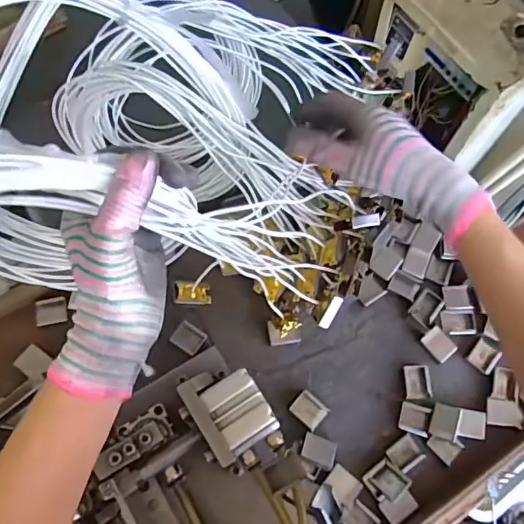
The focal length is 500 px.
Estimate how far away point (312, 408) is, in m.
0.488
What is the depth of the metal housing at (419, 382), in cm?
50.5
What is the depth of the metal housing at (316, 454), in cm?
47.5
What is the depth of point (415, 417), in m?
0.495
